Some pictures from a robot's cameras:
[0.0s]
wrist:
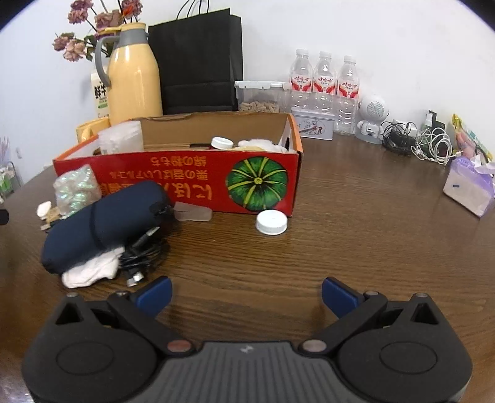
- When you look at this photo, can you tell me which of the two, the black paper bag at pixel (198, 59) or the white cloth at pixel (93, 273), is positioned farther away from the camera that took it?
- The black paper bag
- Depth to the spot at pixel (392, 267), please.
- 18.1 centimeters
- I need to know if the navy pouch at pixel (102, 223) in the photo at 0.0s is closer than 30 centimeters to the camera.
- Yep
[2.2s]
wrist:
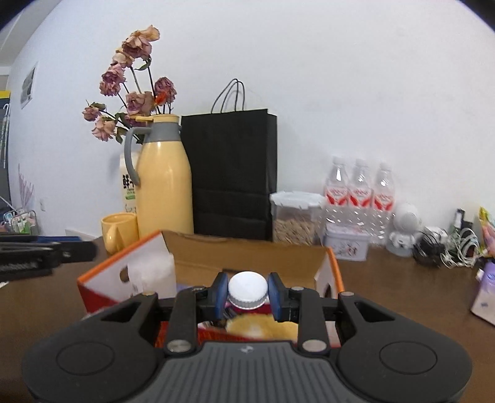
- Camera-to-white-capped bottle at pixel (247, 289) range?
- 12.2 centimeters
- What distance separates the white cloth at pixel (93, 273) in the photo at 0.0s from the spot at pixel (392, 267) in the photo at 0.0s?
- 26.4 centimeters
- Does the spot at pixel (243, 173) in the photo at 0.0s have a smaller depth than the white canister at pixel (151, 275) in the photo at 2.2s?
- Yep
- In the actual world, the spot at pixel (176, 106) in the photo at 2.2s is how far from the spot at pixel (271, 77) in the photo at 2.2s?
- 32.0 centimeters
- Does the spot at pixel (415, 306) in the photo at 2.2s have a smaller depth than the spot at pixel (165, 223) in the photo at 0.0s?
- Nope
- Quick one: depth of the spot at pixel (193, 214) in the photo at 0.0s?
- 23.3 centimeters
